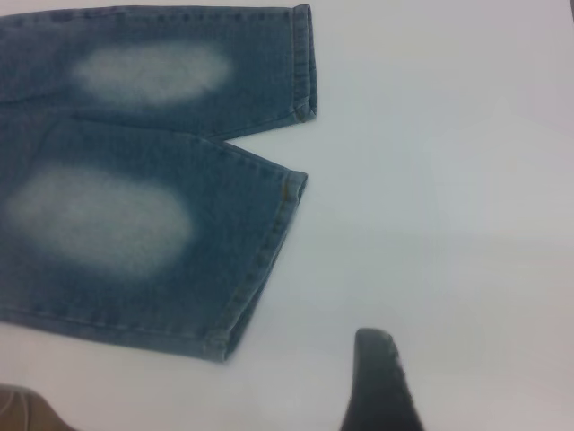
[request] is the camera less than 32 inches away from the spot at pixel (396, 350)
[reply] Yes
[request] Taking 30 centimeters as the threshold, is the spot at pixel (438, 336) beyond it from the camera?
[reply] Yes
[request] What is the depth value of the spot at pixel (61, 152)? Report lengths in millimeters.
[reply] 555 millimeters
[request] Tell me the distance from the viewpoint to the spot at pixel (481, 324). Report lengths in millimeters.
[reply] 412 millimeters
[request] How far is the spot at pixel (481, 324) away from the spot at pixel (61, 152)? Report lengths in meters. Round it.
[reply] 0.42 meters
